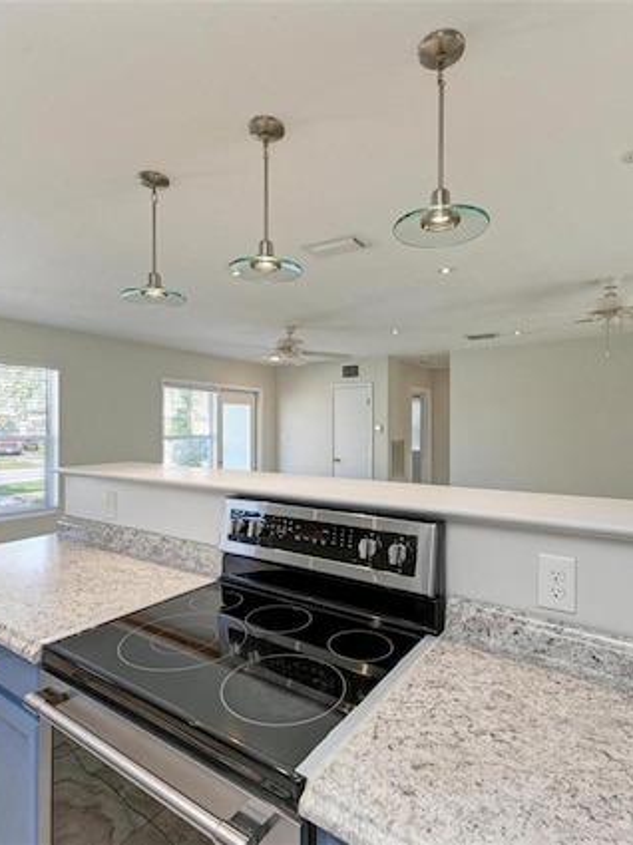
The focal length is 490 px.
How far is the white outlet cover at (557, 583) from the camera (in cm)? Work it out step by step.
Endpoints: (556, 555), (557, 612)
Real size ≈ 12.7 cm
Size in pixels = √((557 - 556)² + (612 - 555)²) = 57 px
Depth = focal length × real size / size in pixels = 490 × 12.7 / 57 = 109.2 cm
